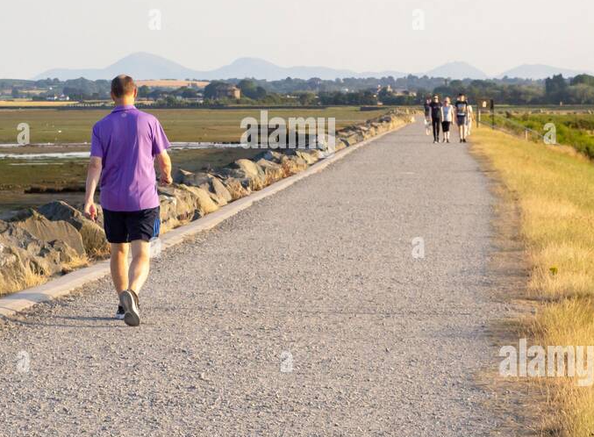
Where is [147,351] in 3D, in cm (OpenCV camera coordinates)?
(-106, 95, 889)

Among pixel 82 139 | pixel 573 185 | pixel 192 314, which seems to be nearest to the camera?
pixel 192 314

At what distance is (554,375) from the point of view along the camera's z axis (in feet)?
26.3

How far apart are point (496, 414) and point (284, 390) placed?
1337 millimetres

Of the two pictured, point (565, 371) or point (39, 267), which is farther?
point (39, 267)

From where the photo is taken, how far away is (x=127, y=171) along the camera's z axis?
9710 mm

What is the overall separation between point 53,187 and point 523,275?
70.9 ft

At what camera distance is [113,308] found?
1073 centimetres

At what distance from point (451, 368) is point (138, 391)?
7.02 ft

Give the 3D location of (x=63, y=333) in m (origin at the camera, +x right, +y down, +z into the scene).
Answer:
(-1.79, 0.88, 9.57)

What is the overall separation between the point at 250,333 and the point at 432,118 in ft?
136

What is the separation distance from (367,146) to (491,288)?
33.6 meters

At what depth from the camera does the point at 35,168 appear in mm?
40125

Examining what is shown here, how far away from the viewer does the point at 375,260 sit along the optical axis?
45.8ft

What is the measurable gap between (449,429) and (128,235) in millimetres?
3889

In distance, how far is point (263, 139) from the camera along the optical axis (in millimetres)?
60954

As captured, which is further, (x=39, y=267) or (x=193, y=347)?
(x=39, y=267)

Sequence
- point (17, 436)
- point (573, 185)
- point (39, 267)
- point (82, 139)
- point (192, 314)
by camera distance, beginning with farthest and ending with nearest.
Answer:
1. point (82, 139)
2. point (573, 185)
3. point (39, 267)
4. point (192, 314)
5. point (17, 436)

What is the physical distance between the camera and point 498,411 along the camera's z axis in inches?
281

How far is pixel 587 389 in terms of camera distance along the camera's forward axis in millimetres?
7376

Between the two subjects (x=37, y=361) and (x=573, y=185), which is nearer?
(x=37, y=361)

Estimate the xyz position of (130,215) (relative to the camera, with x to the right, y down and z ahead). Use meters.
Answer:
(-1.32, -0.02, 9.82)

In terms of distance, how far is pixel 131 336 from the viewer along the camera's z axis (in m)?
9.47
